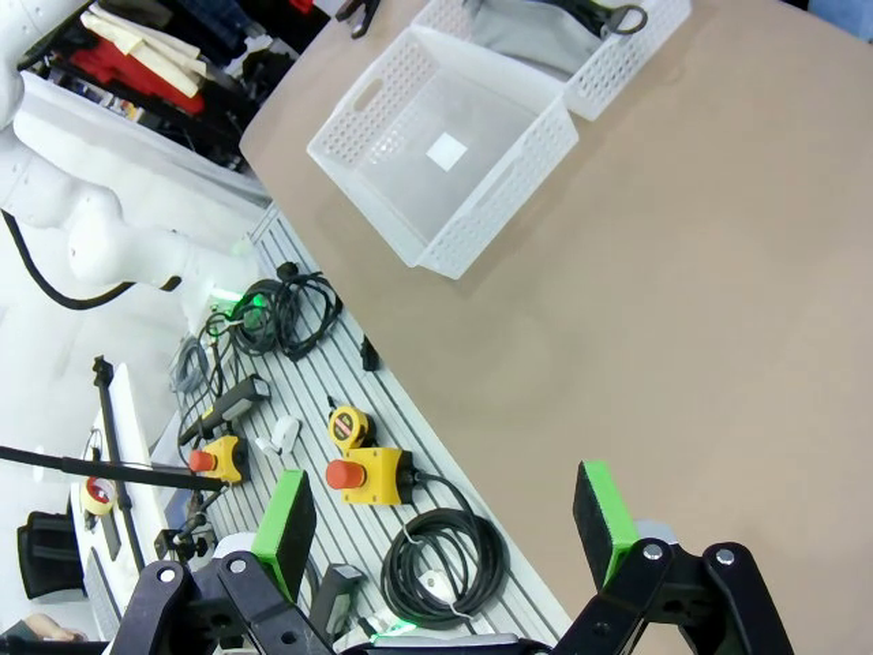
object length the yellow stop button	0.110 meters
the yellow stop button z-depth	0.605 meters
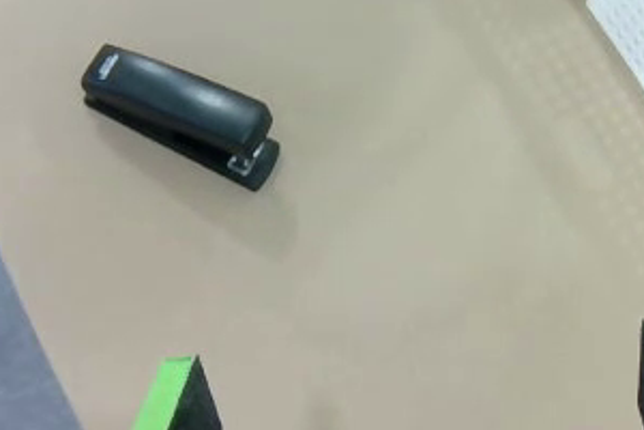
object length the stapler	0.121 meters
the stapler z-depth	0.406 meters
